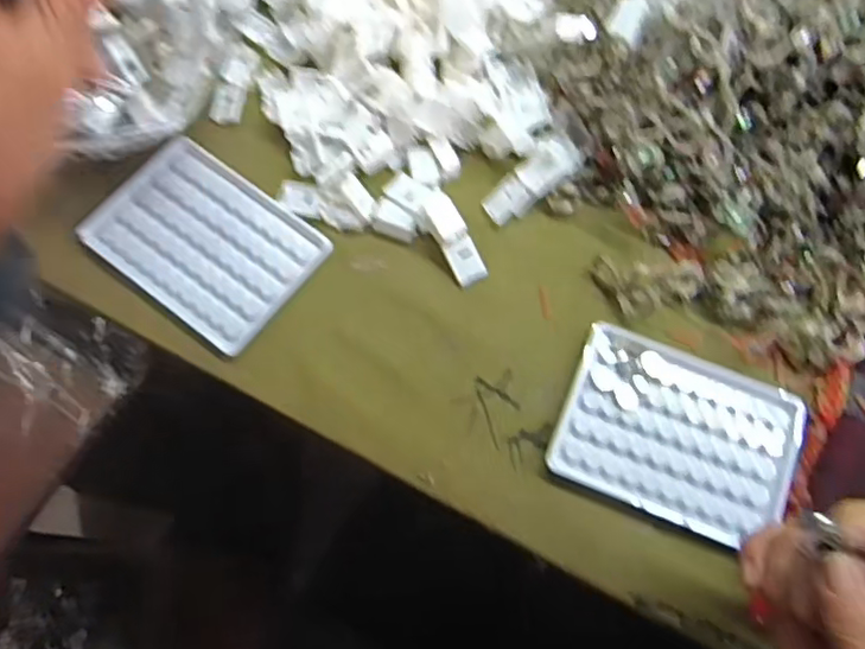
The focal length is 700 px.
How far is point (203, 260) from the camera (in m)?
0.437
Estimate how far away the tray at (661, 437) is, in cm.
40.8
